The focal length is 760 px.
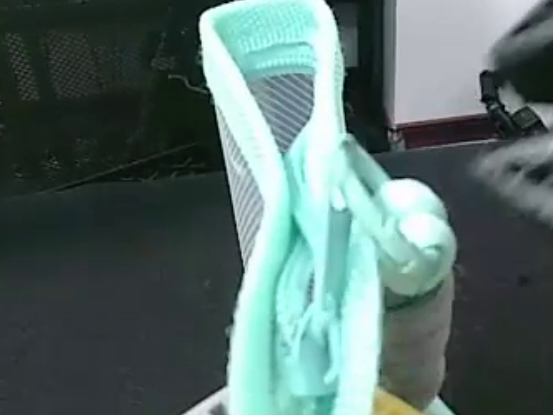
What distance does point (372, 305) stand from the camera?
4.07 inches

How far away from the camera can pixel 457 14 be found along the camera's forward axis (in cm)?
164.1

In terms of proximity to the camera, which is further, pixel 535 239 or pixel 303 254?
pixel 535 239

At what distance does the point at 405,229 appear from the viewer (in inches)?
4.28

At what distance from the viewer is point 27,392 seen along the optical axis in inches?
14.09

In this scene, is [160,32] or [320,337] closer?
[320,337]

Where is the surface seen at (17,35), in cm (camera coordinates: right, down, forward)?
(-18.6, -12.3, 57.4)

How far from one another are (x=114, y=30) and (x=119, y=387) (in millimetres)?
317

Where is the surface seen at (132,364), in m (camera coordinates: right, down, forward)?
(-0.069, 0.075, 0.367)

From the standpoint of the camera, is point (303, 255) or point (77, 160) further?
point (77, 160)

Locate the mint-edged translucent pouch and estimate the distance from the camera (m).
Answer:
(298,360), 0.103 m

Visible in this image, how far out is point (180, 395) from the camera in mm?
349

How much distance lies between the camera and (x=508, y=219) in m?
0.435

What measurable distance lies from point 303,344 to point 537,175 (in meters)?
0.044

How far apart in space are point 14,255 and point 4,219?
0.128 feet

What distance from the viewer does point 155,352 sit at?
0.372 metres

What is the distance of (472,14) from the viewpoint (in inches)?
64.88

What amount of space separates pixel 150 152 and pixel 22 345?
29.9 centimetres
